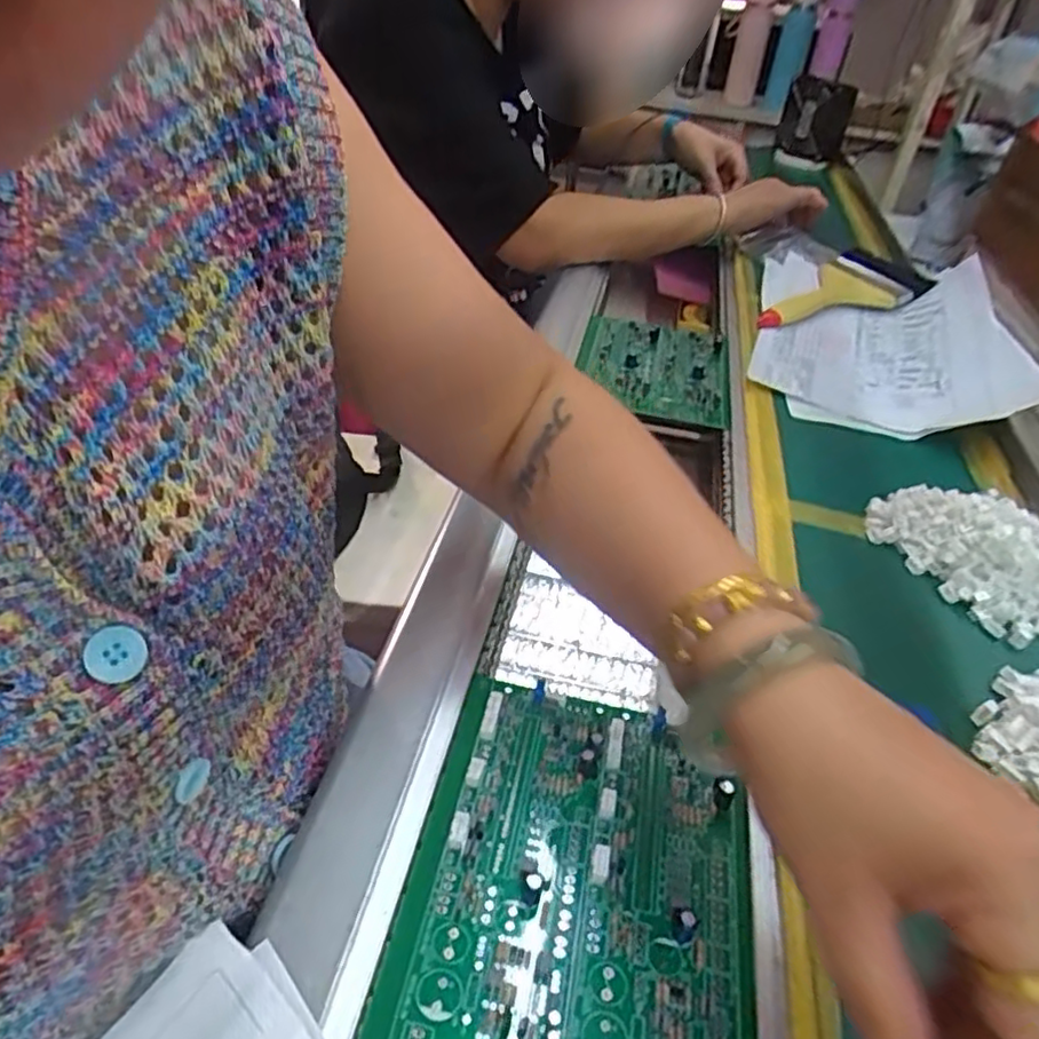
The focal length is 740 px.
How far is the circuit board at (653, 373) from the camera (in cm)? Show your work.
Edge pixels: (576, 361), (728, 386)
Physical span ≈ 14.4 cm
Apparent span = √((728 - 576)² + (386 - 361)²) = 154 px
Distance = focal length × physical span / apparent span = 740 × 14.4 / 154 = 69.2 cm
